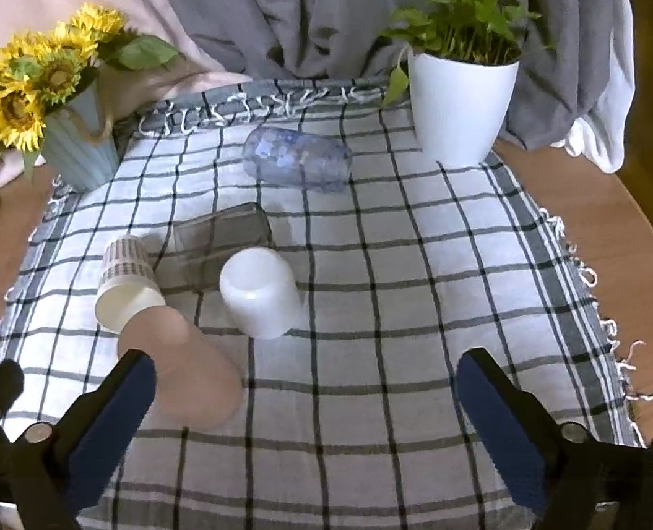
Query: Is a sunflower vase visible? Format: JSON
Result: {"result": true}
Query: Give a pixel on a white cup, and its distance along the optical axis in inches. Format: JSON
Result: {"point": [259, 292], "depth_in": 12.1}
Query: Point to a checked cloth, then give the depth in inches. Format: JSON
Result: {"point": [361, 376], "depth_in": 12.6}
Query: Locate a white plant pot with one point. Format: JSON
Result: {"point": [460, 104]}
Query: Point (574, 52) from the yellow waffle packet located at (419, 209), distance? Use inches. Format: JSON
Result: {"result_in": null}
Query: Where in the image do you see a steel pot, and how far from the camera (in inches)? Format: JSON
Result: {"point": null, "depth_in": null}
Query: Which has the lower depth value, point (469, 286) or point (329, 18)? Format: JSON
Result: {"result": "point (469, 286)"}
